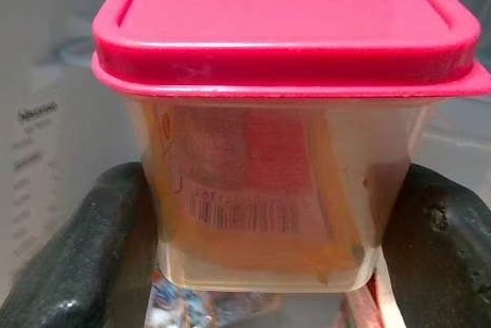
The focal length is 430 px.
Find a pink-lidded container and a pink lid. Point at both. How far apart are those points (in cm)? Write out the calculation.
Pink-lidded container: at (281, 55), depth ~ 6.0 cm
Pink lid: at (226, 10), depth ~ 7.3 cm
Difference across the image ~ 1.3 cm
Depth difference = 7.3 - 6.0 = 1.3 cm
Distance = sqrt(difference across the image**2 + depth difference**2) = sqrt(1.3**2 + 1.3**2) = 1.8 cm
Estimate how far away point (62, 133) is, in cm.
23.6
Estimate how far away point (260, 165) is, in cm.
7.9
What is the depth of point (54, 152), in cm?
23.3
